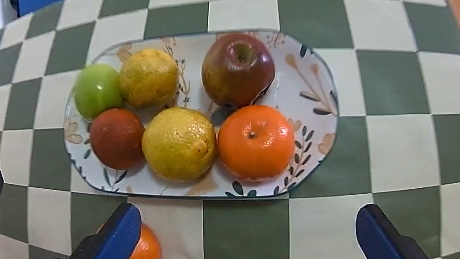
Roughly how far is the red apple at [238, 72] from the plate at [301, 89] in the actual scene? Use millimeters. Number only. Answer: 72
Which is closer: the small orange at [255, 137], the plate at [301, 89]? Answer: small orange
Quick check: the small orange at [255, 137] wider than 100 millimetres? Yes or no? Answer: no
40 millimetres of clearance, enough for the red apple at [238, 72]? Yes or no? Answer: no
